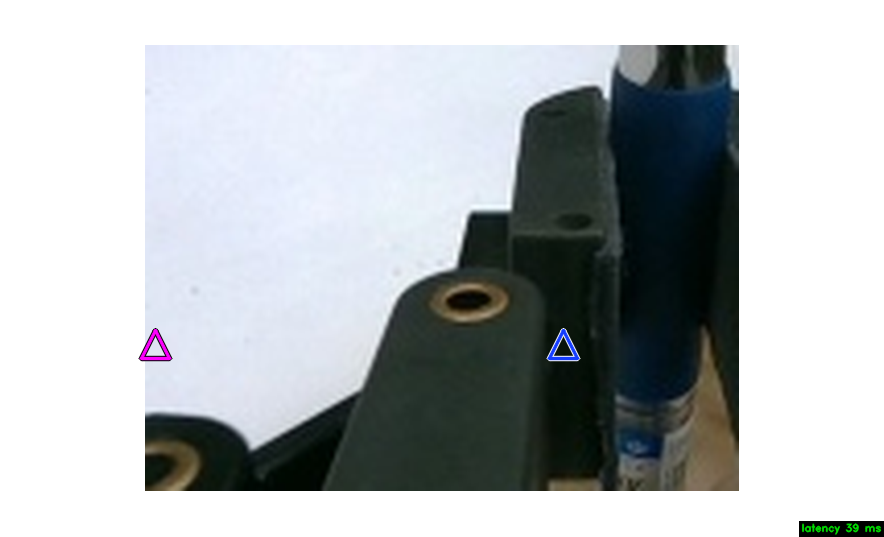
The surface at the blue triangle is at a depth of eighty-five millimetres.
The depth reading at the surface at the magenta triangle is two hundred twenty-seven millimetres.
